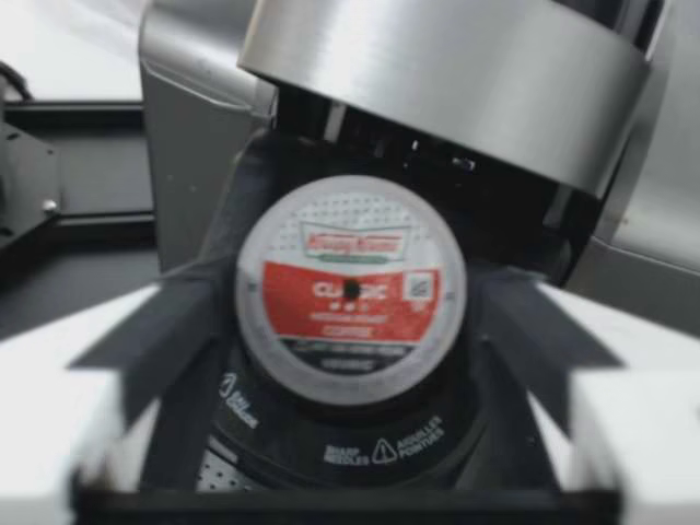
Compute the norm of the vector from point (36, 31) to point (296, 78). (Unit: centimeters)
73.7 cm
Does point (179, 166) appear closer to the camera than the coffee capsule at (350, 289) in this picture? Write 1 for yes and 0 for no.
0
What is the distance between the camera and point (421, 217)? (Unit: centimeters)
11.8 cm
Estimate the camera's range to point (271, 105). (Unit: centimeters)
23.7 cm
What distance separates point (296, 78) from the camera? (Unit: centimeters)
15.0 cm
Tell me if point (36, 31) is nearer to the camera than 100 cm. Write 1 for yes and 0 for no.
1
